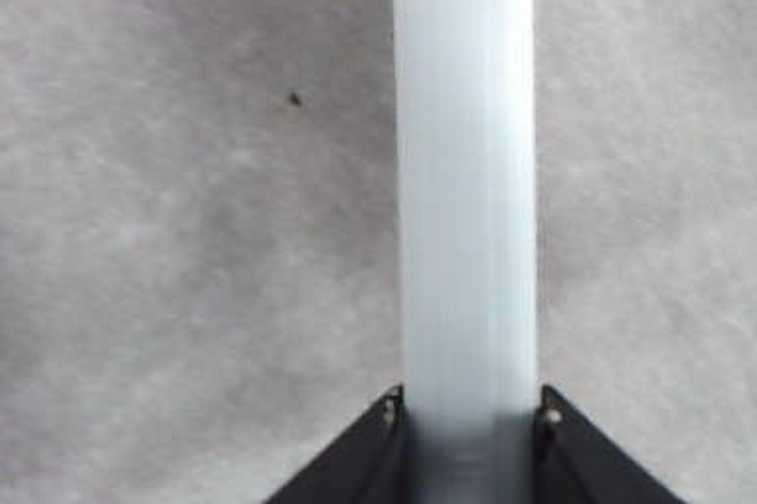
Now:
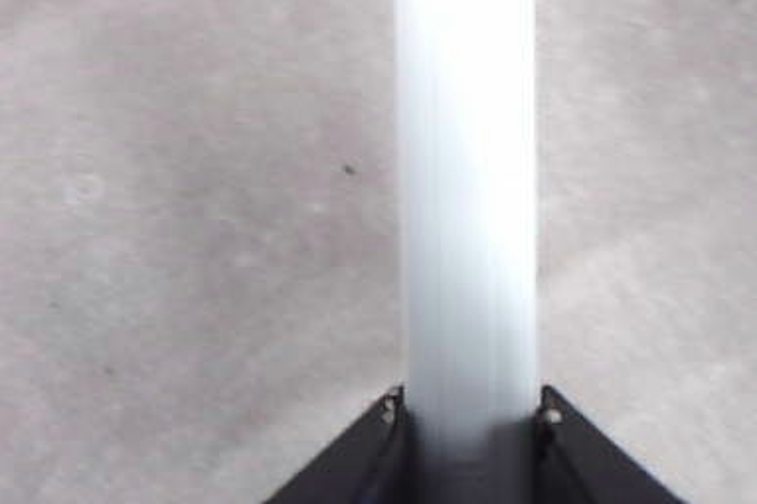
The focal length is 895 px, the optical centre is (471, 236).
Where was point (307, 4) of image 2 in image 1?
out of view
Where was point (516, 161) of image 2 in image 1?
moved
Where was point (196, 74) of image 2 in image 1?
out of view
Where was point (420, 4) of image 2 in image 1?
moved
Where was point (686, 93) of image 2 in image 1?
out of view
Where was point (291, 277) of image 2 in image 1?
[200, 261]
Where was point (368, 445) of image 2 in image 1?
on the gripper
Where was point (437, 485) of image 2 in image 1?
moved
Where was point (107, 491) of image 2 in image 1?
out of view
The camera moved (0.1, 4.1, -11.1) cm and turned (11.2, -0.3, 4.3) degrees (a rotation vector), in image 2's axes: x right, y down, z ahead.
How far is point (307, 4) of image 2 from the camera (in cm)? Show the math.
Match in image 1: out of view, so can't triangulate
Depth by eye ≈ 37.7 cm
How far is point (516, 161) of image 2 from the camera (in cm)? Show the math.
Match in image 1: it moved, so can't triangulate
Depth by eye ≈ 11.3 cm
